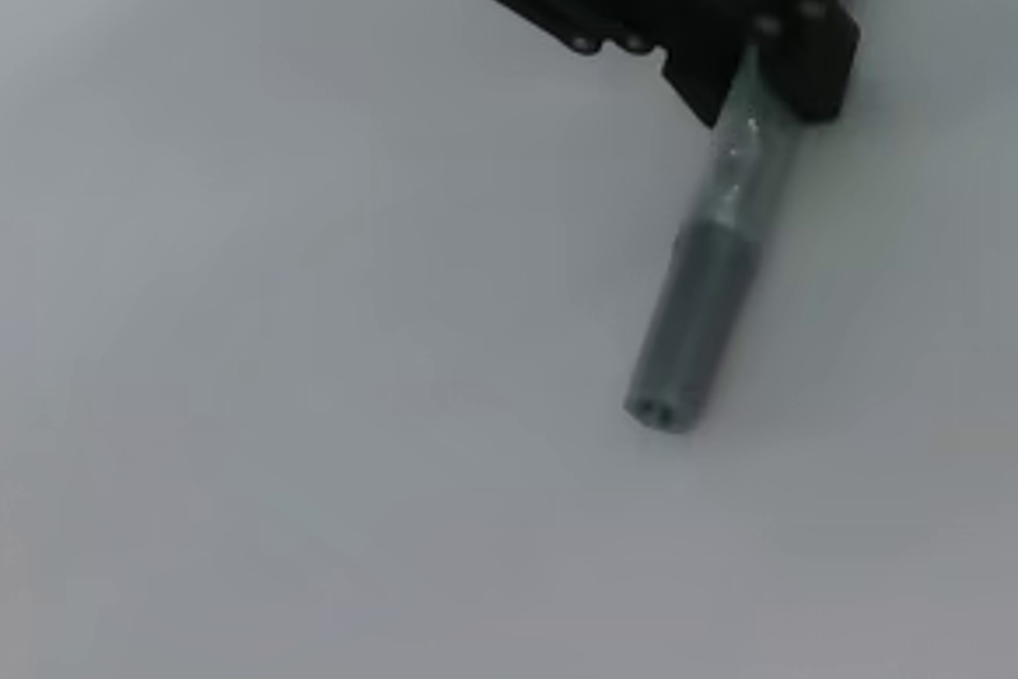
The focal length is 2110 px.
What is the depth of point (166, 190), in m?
0.406
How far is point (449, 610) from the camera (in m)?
0.318
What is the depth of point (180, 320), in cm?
38.1
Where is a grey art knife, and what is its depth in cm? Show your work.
Location: (701, 278)
Edge pixels: (678, 234), (757, 262)
Apparent size = √((757 - 678)² + (262 - 234)²) = 84 px
Physical size ≈ 1.3 cm
Depth = focal length × physical size / apparent size = 2110 × 1.3 / 84 = 32.7 cm
